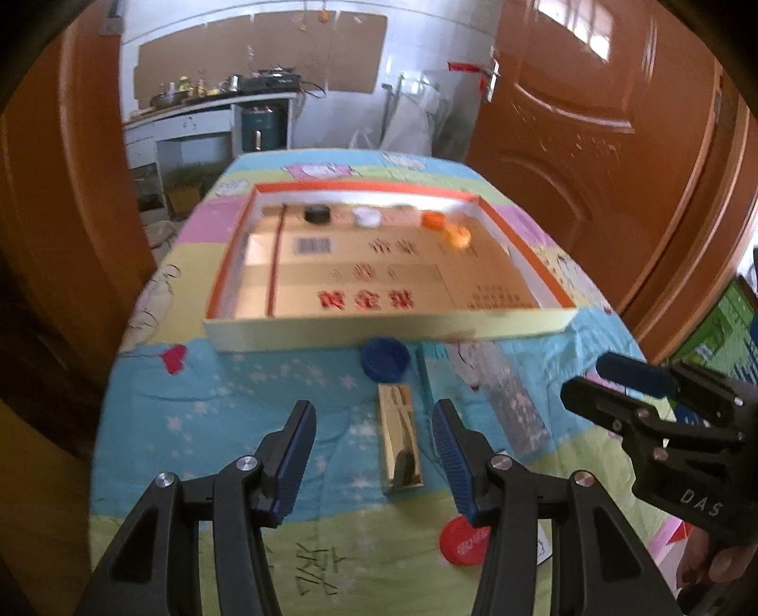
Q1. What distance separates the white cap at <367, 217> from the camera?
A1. 0.292 m

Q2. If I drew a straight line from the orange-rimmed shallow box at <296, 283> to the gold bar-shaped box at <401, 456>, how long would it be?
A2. 0.158 m

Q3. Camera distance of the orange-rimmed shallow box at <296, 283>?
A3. 0.229 m

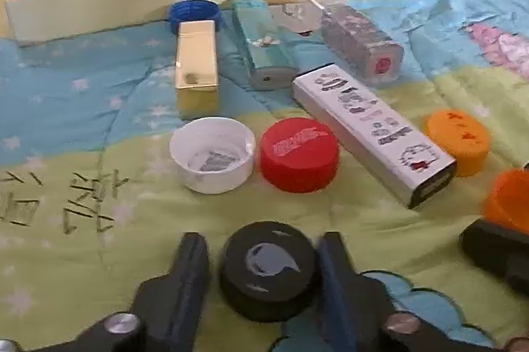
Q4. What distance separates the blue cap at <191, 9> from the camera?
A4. 0.238 m

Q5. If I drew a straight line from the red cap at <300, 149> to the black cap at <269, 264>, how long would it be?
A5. 0.049 m

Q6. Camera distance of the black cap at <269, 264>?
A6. 0.113 m

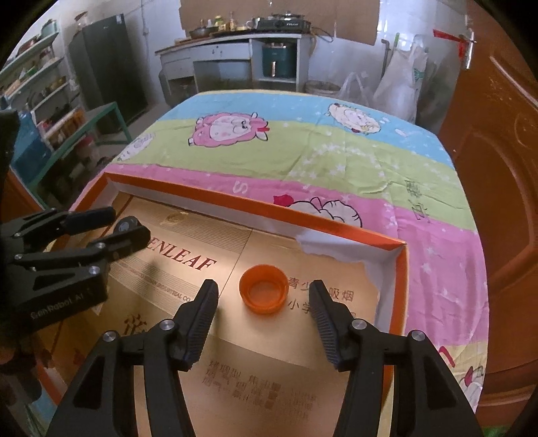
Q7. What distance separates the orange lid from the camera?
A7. 0.133 m

